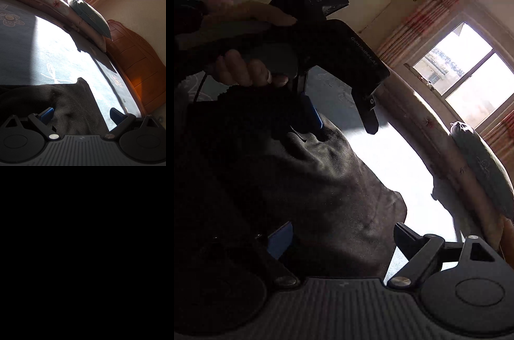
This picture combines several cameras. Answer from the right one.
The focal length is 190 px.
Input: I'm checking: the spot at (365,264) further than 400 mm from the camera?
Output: no
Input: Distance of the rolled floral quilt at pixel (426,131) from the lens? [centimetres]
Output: around 101.4 cm
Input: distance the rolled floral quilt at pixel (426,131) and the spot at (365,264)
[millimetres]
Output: around 972 mm
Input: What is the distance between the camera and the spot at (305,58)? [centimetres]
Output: around 17.4 cm
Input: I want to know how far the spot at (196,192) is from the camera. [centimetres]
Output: around 14.0 cm
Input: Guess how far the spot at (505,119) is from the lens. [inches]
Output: around 70.1 in
